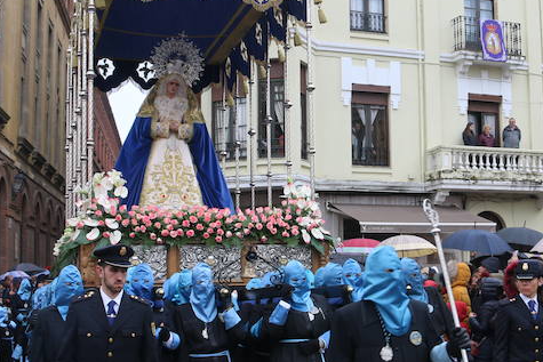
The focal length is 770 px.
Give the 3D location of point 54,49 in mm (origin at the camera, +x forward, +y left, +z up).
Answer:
(33323, 9118, 5484)

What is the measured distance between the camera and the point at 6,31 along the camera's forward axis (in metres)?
23.5

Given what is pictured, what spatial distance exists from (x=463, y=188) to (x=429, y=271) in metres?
12.7

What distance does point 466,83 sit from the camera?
23650 mm

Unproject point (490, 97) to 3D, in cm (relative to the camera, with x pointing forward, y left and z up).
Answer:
(2377, -682, 258)

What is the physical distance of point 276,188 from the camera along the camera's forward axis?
67.2 ft

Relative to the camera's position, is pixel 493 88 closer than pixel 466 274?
No

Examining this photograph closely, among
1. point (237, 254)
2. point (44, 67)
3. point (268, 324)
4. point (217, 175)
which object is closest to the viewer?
point (268, 324)

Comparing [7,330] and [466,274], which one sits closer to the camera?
[466,274]

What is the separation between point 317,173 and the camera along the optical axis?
21944 mm

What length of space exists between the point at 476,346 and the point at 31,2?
23.0 metres

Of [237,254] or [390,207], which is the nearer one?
[237,254]

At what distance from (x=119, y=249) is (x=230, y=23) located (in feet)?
23.4

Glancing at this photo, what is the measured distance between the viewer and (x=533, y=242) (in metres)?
16.9

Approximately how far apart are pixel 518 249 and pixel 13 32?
54.0ft

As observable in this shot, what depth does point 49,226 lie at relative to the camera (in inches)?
1285

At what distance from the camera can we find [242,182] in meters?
20.4

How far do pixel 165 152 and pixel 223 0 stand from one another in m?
2.39

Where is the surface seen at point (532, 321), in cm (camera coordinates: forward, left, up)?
(637, -222, -120)

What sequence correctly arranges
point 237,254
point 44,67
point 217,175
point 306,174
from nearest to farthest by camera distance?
point 237,254 → point 217,175 → point 306,174 → point 44,67

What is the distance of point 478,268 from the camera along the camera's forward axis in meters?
11.9

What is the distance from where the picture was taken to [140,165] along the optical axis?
11.0 m

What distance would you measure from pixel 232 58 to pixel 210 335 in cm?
693
